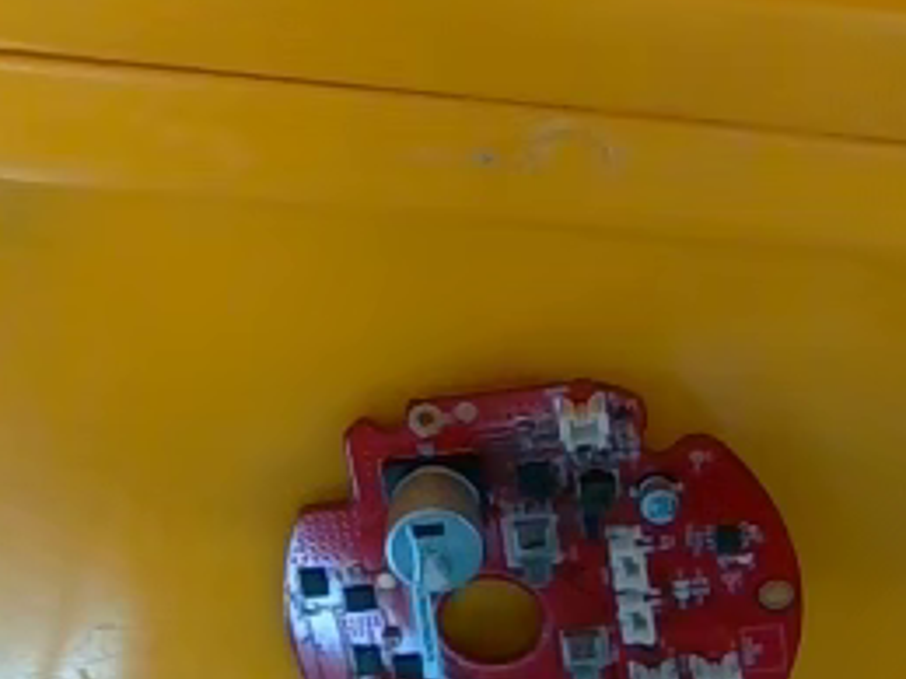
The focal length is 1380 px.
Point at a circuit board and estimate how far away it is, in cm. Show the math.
Position in the image: (655, 603)
Endpoints: (288, 603), (799, 603)
Size in pixels = 799 - 288 = 511 px
Actual size ≈ 9.0 cm
Distance = focal length × actual size / size in pixels = 1380 × 9.0 / 511 = 24.3 cm
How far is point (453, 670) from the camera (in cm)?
25.1
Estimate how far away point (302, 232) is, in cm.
23.0
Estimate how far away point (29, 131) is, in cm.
15.5
